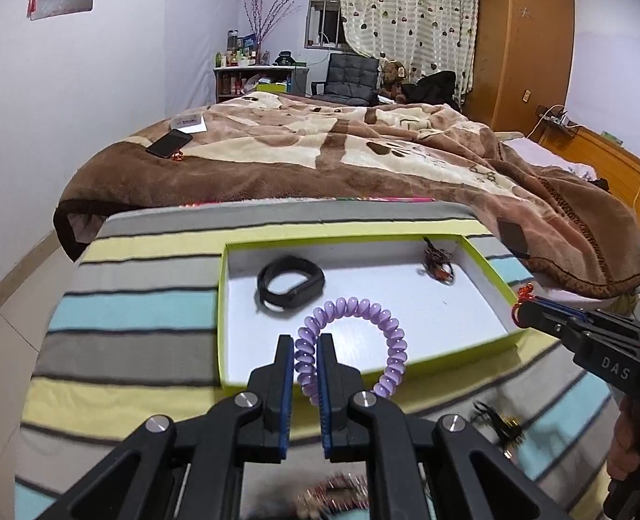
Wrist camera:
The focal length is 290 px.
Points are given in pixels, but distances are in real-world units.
Going straight from point (x=425, y=51) to point (x=522, y=442) covers 277 cm.
Going straight from point (x=482, y=394) to point (x=173, y=57) covers 227 cm.
Going straight from point (x=477, y=387) to point (x=270, y=51) covers 290 cm.
From where the picture was taken, point (x=120, y=164) is about 57 cm away.
The distance from the camera to point (x=270, y=51) is 216 cm.
In the depth comparison of point (x=173, y=57) and point (x=477, y=387), the closer one is point (x=477, y=387).
The depth of point (x=482, y=394) is 20 cm.
From the look of it, point (x=522, y=442) is 16 cm from the camera.
